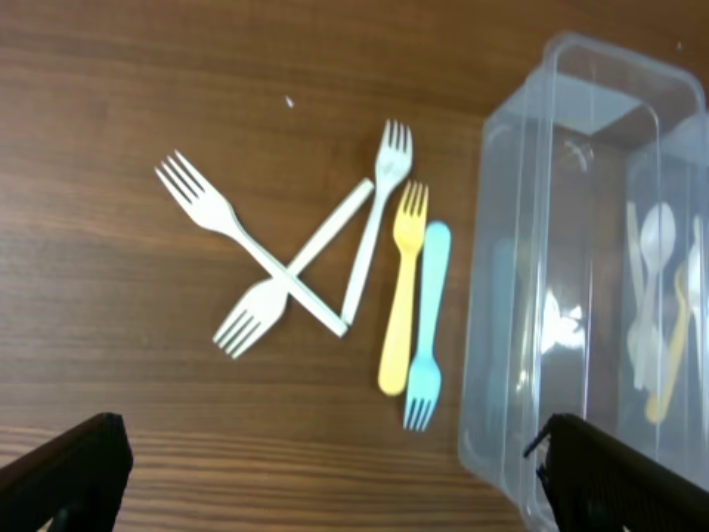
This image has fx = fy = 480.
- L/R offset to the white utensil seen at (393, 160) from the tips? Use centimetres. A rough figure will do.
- Right: 4 cm
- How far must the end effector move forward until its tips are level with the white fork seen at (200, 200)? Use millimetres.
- 252 mm
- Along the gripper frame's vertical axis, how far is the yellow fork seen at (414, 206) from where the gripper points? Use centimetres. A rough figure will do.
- Down: 5 cm
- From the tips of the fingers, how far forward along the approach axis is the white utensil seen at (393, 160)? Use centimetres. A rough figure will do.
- 30 cm
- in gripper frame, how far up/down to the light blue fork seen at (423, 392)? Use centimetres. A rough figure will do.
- Down: 16 cm
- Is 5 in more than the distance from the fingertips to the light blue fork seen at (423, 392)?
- No
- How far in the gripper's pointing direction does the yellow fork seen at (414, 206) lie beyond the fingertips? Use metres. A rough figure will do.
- 0.29 m
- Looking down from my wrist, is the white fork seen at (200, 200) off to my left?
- Yes
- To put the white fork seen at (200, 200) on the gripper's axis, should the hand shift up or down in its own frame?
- Down
